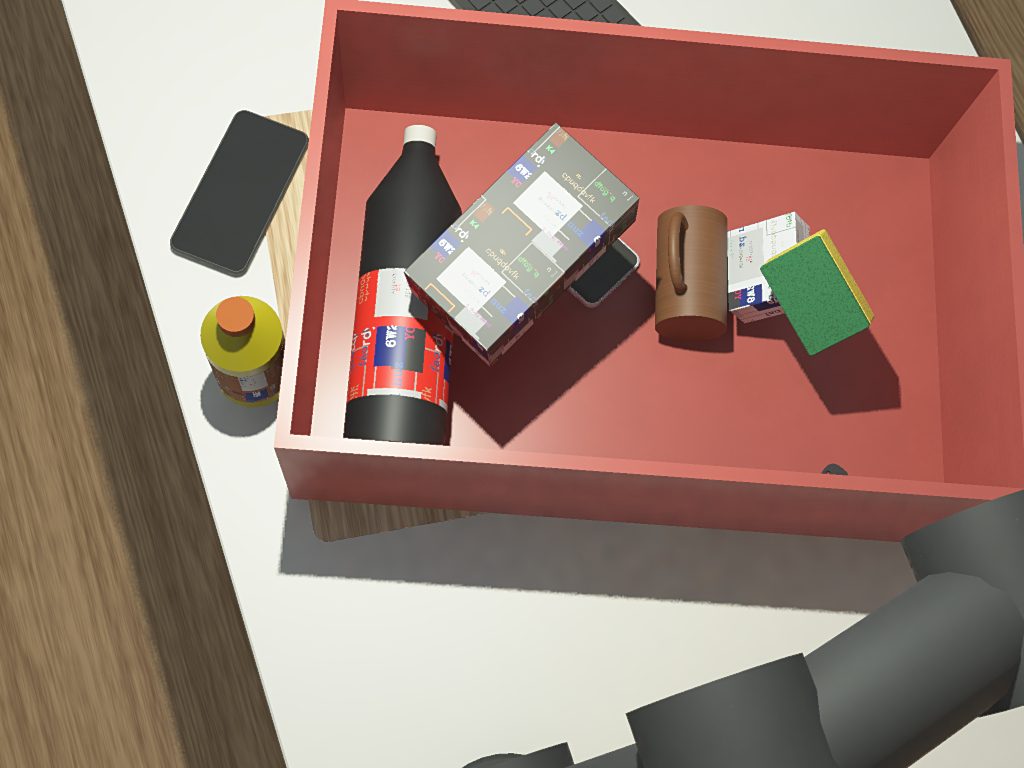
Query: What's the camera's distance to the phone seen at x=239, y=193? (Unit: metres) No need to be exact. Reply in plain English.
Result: The image puts the phone seen at x=239, y=193 at a depth of 1.3m.
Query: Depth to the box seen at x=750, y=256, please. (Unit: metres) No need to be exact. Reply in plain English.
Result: From the viewpoint of this photo, the box seen at x=750, y=256 is 1.2m away.
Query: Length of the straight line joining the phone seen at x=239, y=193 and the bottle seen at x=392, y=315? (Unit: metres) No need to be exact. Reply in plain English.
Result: distance from the phone seen at x=239, y=193 to the bottle seen at x=392, y=315 is roughly 0.2m
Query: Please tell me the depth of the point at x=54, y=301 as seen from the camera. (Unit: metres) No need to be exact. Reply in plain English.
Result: Relative to the camera, the point at x=54, y=301 sits at a depth of 2.2m.
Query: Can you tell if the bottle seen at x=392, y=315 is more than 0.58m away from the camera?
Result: yes
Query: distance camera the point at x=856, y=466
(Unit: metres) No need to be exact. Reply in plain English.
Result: From the lens, the point at x=856, y=466 is about 1.2m away.
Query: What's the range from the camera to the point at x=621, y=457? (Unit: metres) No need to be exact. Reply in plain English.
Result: Looking through the camera, the point at x=621, y=457 is about 1.2m away.
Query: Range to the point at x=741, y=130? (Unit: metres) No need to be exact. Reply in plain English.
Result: The camera's distance to the point at x=741, y=130 comes out to 1.3m.
